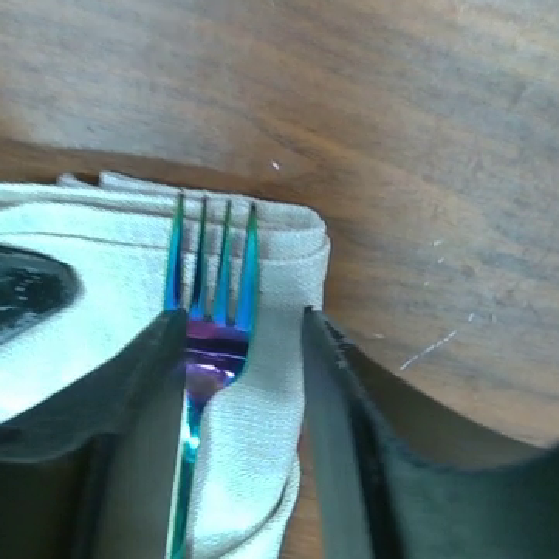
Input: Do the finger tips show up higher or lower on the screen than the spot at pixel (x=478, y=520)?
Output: higher
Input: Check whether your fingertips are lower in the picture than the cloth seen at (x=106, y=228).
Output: yes
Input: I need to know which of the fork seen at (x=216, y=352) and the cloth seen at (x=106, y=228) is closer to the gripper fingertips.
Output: fork
